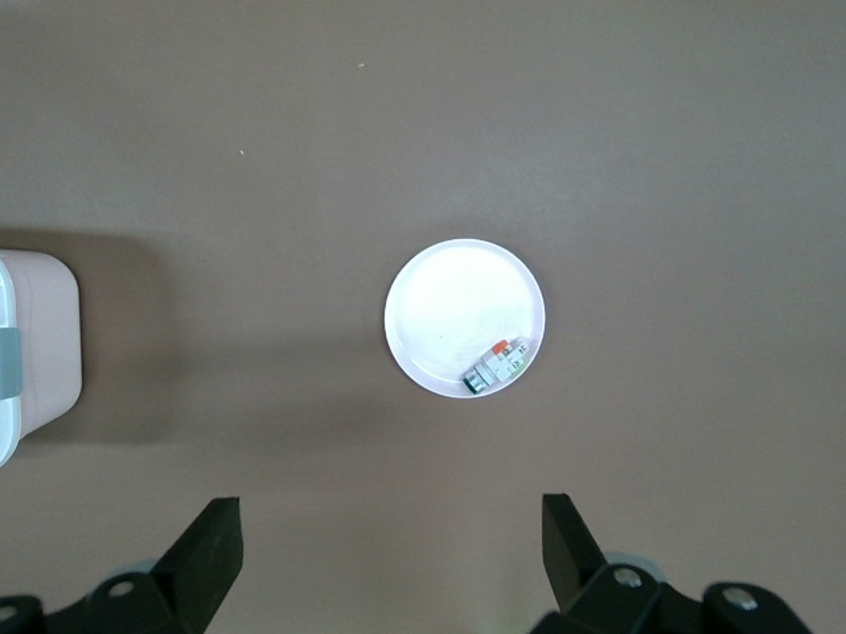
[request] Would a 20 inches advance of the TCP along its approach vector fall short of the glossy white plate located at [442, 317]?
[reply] no
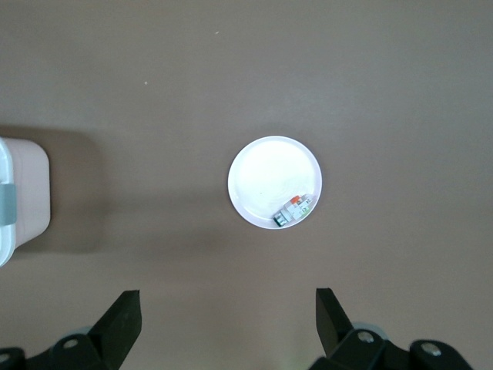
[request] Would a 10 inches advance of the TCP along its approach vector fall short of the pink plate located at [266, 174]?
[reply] yes
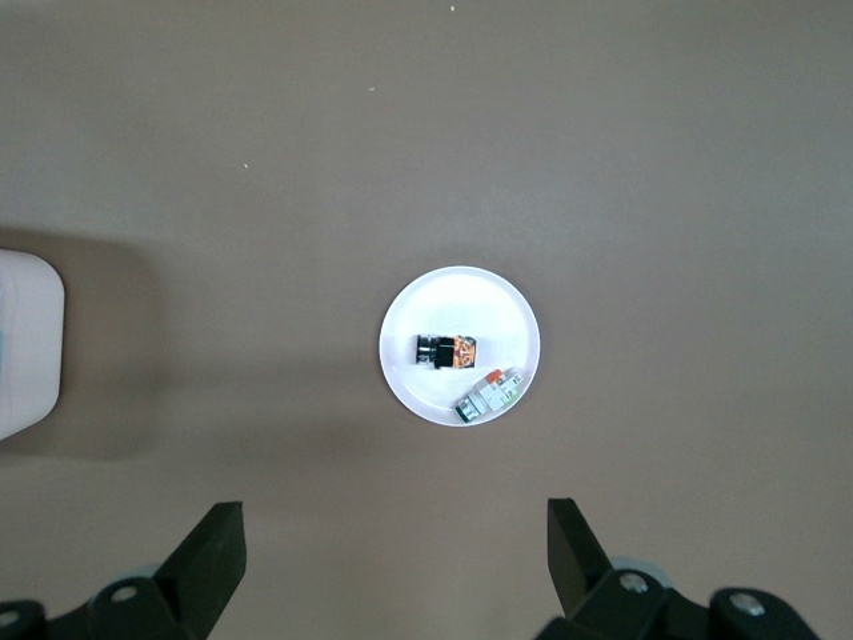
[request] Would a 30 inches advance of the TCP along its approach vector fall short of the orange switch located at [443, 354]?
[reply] no
